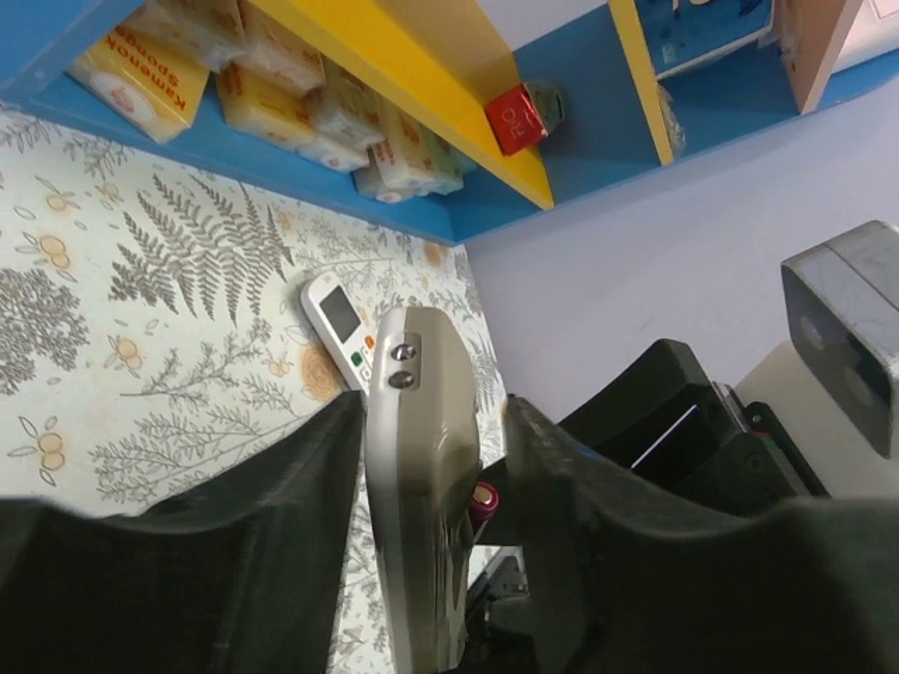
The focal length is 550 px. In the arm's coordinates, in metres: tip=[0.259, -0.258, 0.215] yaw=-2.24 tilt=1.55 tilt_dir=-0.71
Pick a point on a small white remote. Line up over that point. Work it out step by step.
Small white remote: pixel (344, 336)
Where the gripper would land: (24, 520)
Error right in the picture: about 0.144 m
Error up in the picture: about 0.181 m
Picture right, in the arm's axes = (cos(yaw), sin(yaw)) = (cos(-2.24), sin(-2.24)) = (-0.620, -0.784)
Picture up, in the arm's axes = (-sin(yaw), cos(yaw)) = (0.784, -0.620)
Move = error right * picture right + error up * picture up = 0.144 * (-0.620, -0.784) + 0.181 * (0.784, -0.620) = (0.053, -0.225) m
Target = tip + move = (0.259, -0.258) + (0.053, -0.225) = (0.312, -0.483) m
Distance to move = sqrt(0.053^2 + (-0.225)^2) = 0.231 m
Lined up before the move (within 0.02 m)? 0.231 >= 0.02, so no
